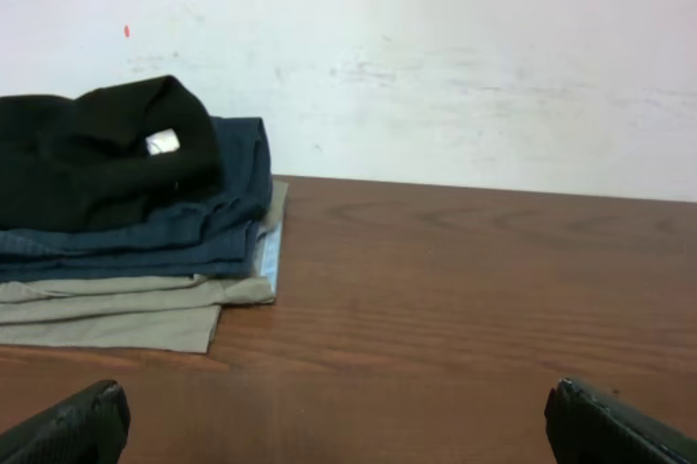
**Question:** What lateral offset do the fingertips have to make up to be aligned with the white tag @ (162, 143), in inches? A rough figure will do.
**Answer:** 7 in to the left, roughly.

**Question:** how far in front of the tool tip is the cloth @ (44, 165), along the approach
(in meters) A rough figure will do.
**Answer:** Approximately 0.28 m.

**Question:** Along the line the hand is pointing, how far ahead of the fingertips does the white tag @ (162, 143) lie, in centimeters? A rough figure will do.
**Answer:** 35 cm from the fingertips.

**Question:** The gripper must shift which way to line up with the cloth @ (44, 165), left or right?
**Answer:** Pretty sure it's left.

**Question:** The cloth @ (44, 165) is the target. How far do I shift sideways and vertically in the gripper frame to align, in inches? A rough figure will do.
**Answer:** It's 10 in to the left and 1 in down in the gripper's frame.

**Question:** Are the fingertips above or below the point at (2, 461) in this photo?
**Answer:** The fingertips appear above the point at (2, 461) in the photo.

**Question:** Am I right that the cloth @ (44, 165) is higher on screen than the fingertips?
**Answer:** Yes.

